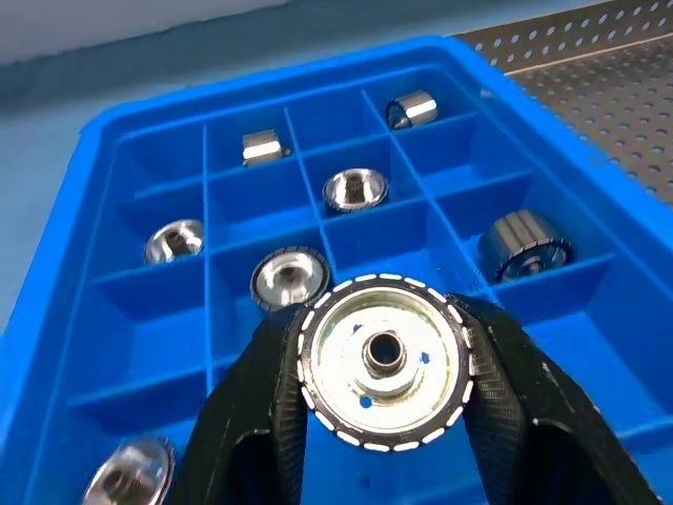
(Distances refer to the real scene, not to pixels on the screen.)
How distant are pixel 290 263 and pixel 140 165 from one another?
0.421 ft

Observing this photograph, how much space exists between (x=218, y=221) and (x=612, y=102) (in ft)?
1.074

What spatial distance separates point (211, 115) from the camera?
0.240m

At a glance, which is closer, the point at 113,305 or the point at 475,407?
the point at 475,407

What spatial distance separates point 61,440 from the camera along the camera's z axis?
0.133 metres

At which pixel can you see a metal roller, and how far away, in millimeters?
(383, 364), 80 millimeters

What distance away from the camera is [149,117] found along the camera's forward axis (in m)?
0.235

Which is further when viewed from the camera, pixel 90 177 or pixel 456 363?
pixel 90 177

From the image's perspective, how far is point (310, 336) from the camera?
8.7 centimetres

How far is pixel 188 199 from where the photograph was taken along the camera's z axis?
0.220m

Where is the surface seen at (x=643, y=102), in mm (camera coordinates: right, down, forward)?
(245, -124, 327)

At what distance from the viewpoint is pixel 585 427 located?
0.201 feet

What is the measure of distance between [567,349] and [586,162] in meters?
0.077

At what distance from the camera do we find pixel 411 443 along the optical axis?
3.03 inches

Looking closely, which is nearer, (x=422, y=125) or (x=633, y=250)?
(x=633, y=250)

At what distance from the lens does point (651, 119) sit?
0.308m

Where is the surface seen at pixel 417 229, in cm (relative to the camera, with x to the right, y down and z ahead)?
(4.1, -1.4, 20.5)

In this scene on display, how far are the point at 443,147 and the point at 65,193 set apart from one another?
0.195m
